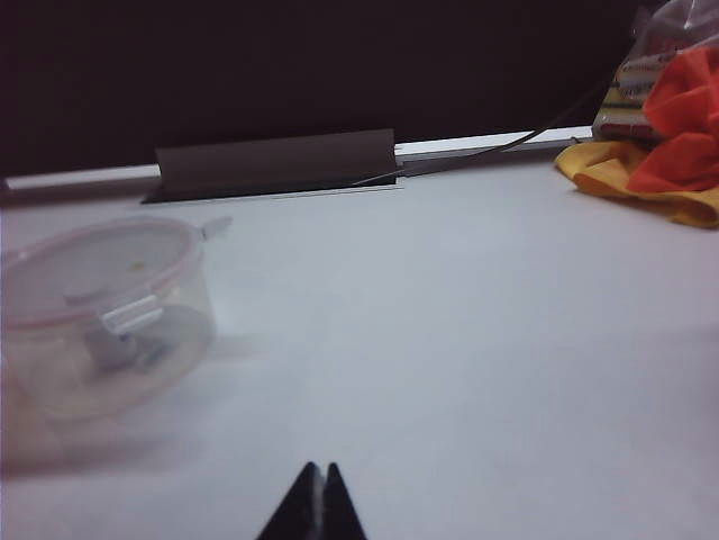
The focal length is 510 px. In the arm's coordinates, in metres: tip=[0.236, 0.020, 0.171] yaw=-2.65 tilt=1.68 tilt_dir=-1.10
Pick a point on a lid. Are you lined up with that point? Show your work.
Lid: pixel (88, 270)
Spot straight below the gripper: below the picture
Gap right in the picture ≈ -0.232 m
Gap up in the picture ≈ 0.293 m
Picture right, in the arm's axes = (cos(yaw), sin(yaw)) = (cos(-2.65), sin(-2.65)) = (-0.882, -0.472)
Picture up, in the arm's axes = (-sin(yaw), cos(yaw)) = (0.472, -0.882)
Move = gap right × picture right + gap up × picture up = -0.232 × (-0.882, -0.472) + 0.293 × (0.472, -0.882) = (0.343, -0.149) m
New position = tip + move = (0.236, 0.020) + (0.343, -0.149) = (0.579, -0.129) m
Distance to move = √(0.343² + (-0.149)²) = 0.374 m
Lined up (within 0.02 m)? 0.374 ≥ 0.02, so no
